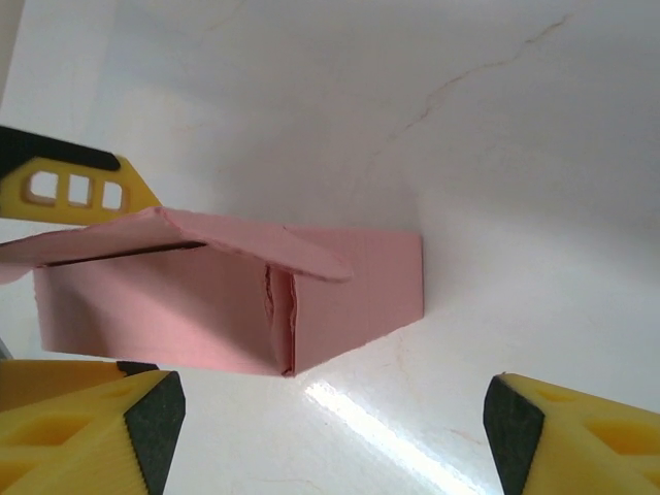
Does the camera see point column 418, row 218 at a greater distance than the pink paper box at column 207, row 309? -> yes
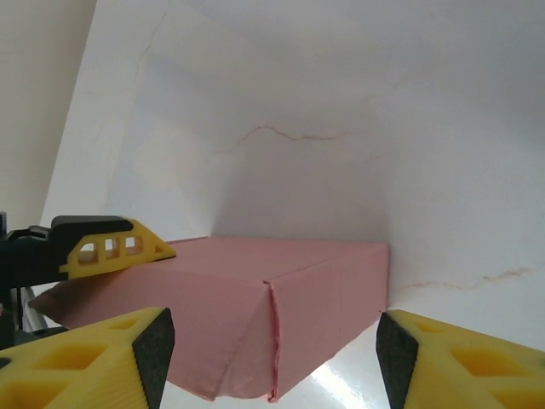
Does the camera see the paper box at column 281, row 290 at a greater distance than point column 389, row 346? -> yes
